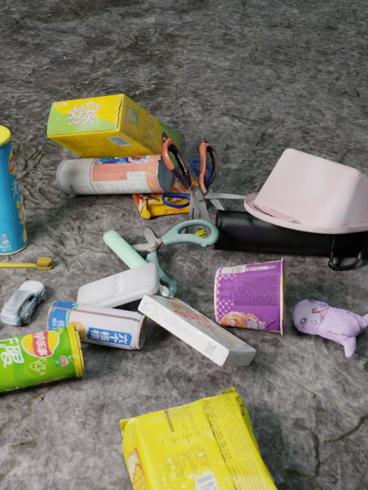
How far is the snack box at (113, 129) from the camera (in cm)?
114.6
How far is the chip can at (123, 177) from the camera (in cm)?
113.6
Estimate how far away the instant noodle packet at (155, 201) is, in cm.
117.1
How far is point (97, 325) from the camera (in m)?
0.862
